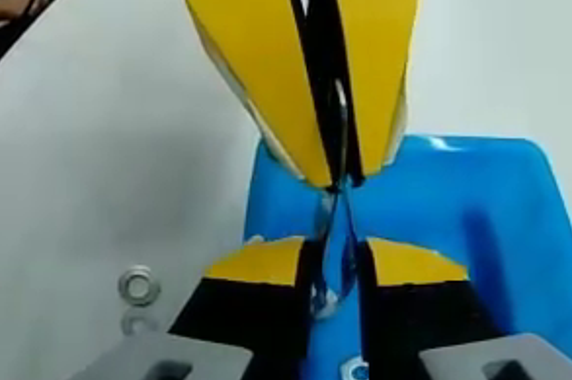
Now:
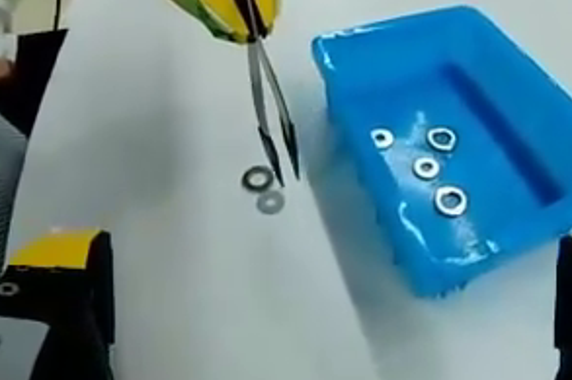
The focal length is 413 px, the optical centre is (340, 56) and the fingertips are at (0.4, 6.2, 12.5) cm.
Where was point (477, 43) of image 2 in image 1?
[527, 200]
